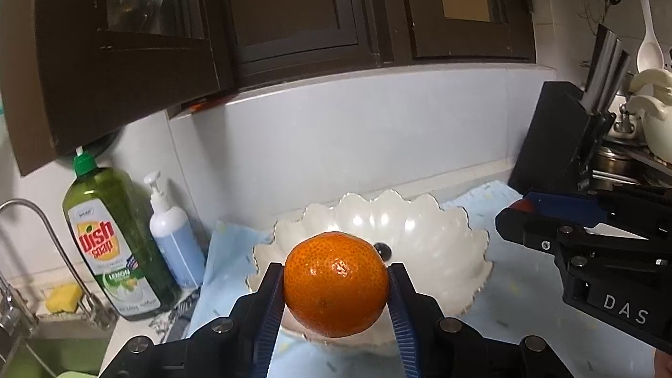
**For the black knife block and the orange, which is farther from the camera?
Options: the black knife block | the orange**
the black knife block

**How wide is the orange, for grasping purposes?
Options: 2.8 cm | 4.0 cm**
4.0 cm

